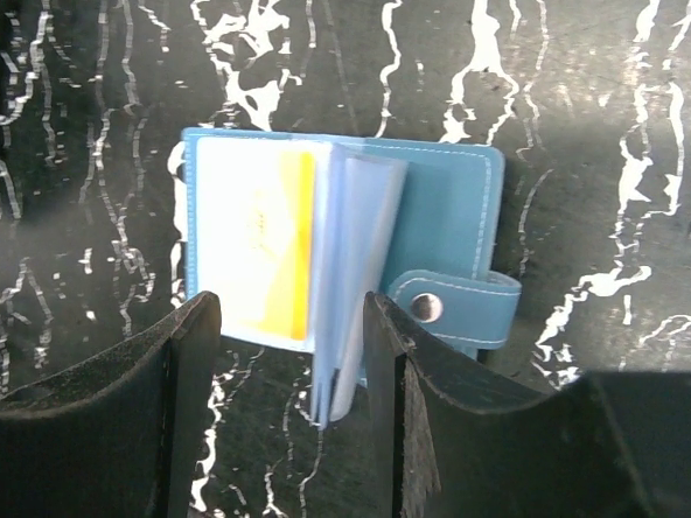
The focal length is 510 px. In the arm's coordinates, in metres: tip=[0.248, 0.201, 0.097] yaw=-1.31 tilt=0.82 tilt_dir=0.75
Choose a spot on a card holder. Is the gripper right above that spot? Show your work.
Card holder: at (435, 278)
Spot straight below the gripper: (380, 253)
Error right in the picture ≈ 0.038 m
Error up in the picture ≈ 0.005 m (measured parallel to the ground, though from here the point appears below the landing spot)
Picture right, in the arm's axes = (cos(yaw), sin(yaw)) = (cos(-1.31), sin(-1.31)) = (0.258, -0.966)
Picture up, in the arm's axes = (-sin(yaw), cos(yaw)) = (0.966, 0.258)
Move = error right × picture right + error up × picture up = 0.038 × (0.258, -0.966) + 0.005 × (0.966, 0.258) = (0.015, -0.035) m
Target = tip + move = (0.248, 0.201) + (0.015, -0.035) = (0.263, 0.166) m
Distance to move = √(0.015² + (-0.035)²) = 0.038 m
Lined up (within 0.02 m)? 0.038 ≥ 0.02, so no
